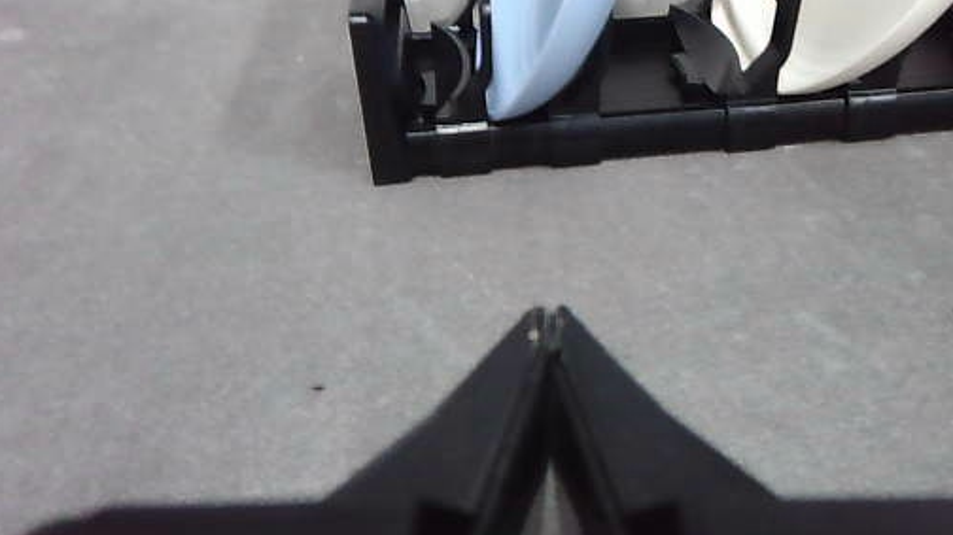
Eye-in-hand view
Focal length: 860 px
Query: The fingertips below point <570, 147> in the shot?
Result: yes
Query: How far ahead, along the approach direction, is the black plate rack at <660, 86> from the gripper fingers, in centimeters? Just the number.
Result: 31.1
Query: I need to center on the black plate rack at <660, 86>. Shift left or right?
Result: right
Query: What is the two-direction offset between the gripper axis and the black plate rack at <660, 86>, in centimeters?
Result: right 5.8, down 4.6
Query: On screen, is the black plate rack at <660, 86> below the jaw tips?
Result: no
